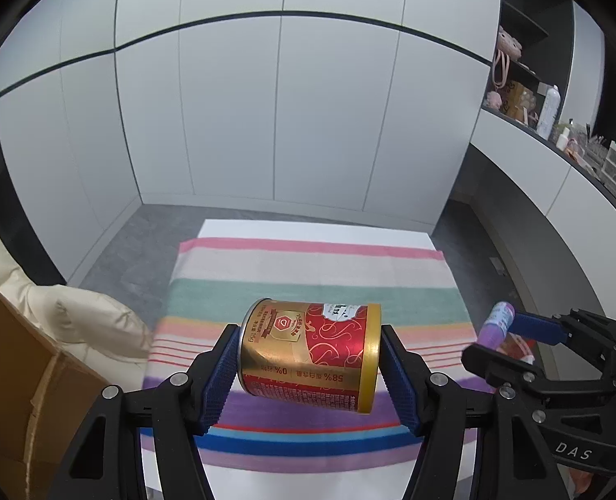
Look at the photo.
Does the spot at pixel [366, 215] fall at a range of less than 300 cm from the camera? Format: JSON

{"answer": true}

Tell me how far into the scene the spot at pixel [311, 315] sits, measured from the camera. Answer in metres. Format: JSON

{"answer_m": 0.105}

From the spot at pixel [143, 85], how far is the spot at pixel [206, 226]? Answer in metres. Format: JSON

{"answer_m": 1.036}

